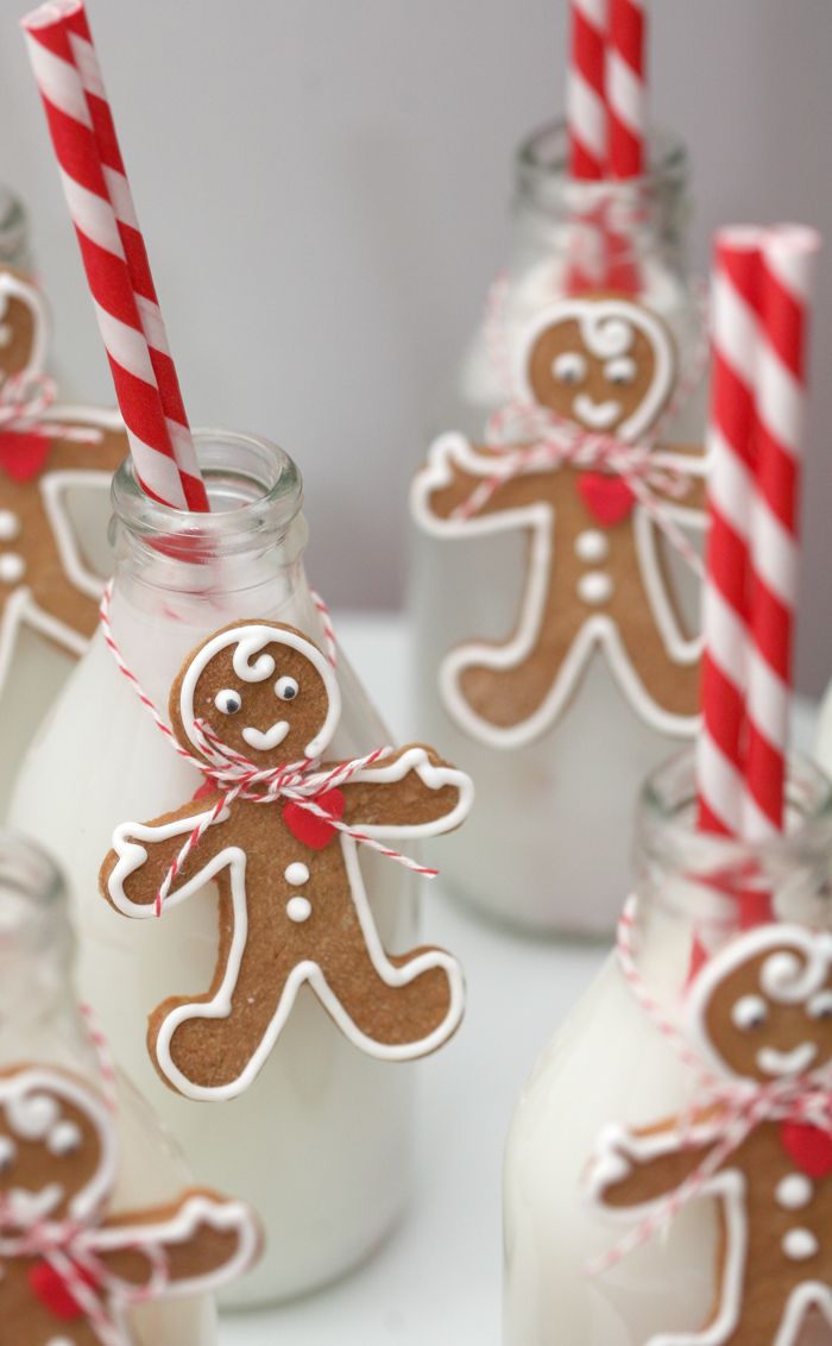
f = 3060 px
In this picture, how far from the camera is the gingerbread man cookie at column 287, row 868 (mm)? I'd estimate 473 mm.
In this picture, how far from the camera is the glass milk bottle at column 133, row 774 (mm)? I'd estimate 477 mm.
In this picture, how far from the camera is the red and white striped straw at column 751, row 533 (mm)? I'd estimate 413 mm.
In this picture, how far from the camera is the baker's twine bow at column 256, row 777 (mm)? I'd estimate 465 mm.
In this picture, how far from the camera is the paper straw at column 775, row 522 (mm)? I'd estimate 408 mm.
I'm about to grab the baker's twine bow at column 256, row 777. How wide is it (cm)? It measures about 5.0 cm.
